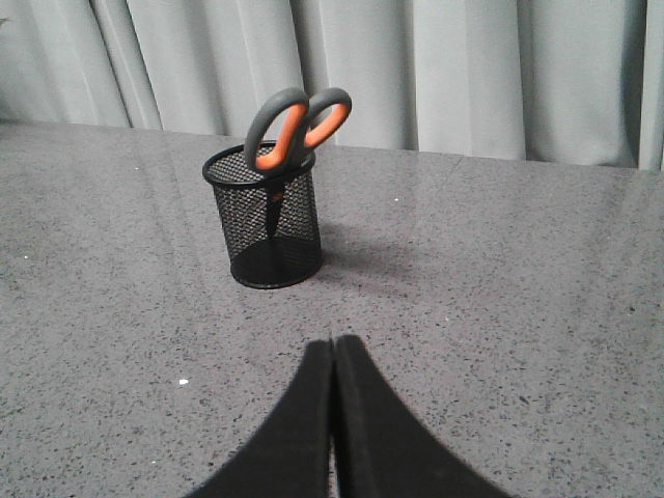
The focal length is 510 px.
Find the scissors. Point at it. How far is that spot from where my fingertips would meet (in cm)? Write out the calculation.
Where the fingertips would meet: at (338, 376), depth ~ 11.7 cm
Scissors: at (298, 140), depth ~ 34.4 cm
Ahead = object depth - fingertip depth = 34.4 - 11.7 = 22.7 cm
Right of the fingertips ~ -2.6 cm
Down from the fingertips ~ -9.8 cm
Straight-line distance = sqrt(ahead**2 + right**2 + down**2) = sqrt(22.7**2 + (-2.6)**2 + (-9.8)**2) = 24.9 cm
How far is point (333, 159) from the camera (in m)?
0.647
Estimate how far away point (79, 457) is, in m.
0.291
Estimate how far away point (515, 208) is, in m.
0.493
